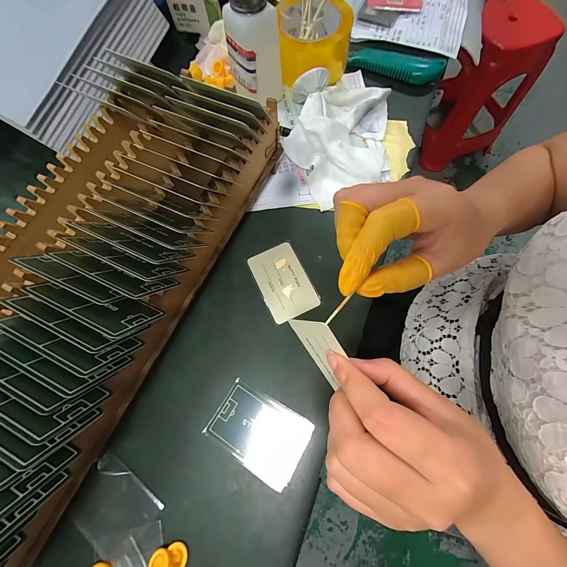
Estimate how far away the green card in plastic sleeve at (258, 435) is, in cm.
25.2
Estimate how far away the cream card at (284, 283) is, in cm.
29.8
